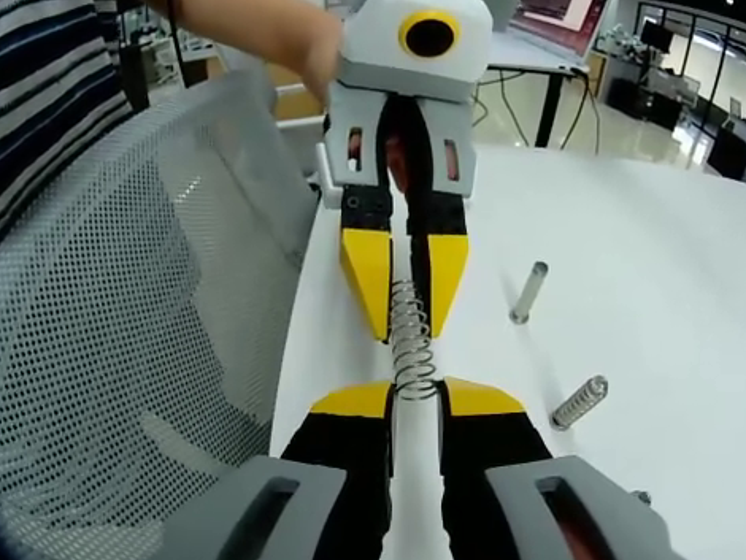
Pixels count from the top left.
(1) Find the true width of the spring at (415, 368). Answer in inches. Format: JSON
Solution: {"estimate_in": 0.6}
